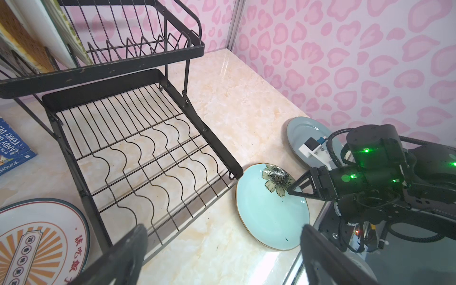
<question>To slide the dish rack at (x=152, y=166) toward the centre of the photo, which side of it should I push, right or left?</question>
<answer>left</answer>
<question>Placing a thin print of this photo face up on a lightbox and looking down, which side would the white plate at (x=45, y=238) appear on: left or right?</question>
<answer>left</answer>
<question>Is a small leftward camera yaw a good way to centre the white plate at (x=45, y=238)?</question>
<answer>yes</answer>
